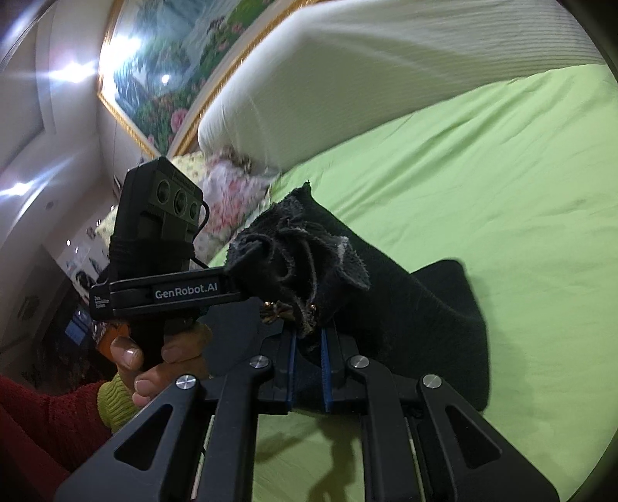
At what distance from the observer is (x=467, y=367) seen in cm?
11.5

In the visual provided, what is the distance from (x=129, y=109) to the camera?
1.011 m

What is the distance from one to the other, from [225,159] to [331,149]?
1.253 feet

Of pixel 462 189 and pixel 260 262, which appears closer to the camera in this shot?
pixel 260 262

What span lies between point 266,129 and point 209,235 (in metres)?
0.351

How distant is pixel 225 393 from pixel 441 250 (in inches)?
8.27

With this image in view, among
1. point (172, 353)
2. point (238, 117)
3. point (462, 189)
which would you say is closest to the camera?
point (172, 353)

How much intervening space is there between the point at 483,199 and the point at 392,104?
1.139ft

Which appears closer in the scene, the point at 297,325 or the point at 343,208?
the point at 297,325

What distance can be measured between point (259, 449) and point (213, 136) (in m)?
0.829

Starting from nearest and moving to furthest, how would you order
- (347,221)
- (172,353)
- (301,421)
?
(172,353) < (301,421) < (347,221)

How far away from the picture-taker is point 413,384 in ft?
0.227

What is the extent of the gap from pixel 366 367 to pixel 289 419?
0.173 meters

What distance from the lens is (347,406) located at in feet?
0.214

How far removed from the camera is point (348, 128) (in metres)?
0.503

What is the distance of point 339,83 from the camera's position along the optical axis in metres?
0.424

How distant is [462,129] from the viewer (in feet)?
0.903

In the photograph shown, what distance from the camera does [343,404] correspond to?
2.56 inches

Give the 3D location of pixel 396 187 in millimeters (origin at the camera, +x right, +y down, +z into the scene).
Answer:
(130, -96, 315)

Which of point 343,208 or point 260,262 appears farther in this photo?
point 343,208

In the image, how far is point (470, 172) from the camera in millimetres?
225

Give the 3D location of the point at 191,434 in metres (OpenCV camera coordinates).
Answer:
(-0.034, 0.052, 0.049)

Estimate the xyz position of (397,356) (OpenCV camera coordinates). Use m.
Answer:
(0.055, 0.062, 0.128)
